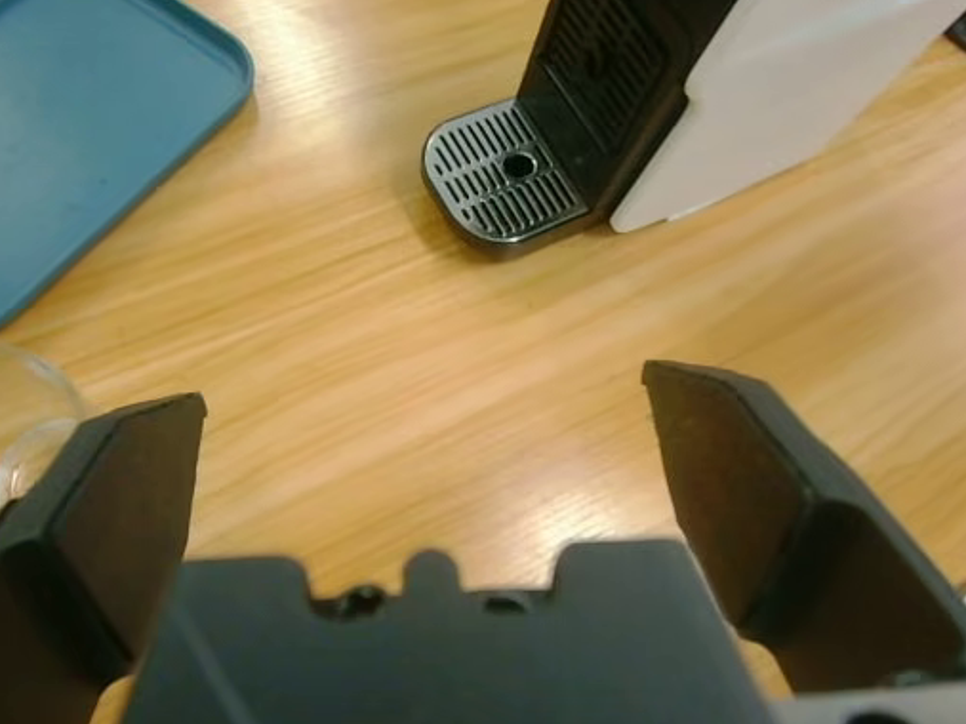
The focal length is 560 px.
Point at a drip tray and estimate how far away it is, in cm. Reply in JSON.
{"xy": [498, 180], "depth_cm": 31.3}
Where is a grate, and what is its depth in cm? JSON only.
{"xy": [603, 56], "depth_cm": 26.0}
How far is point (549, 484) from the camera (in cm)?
29.7
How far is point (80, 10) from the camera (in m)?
0.330
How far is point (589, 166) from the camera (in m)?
0.302
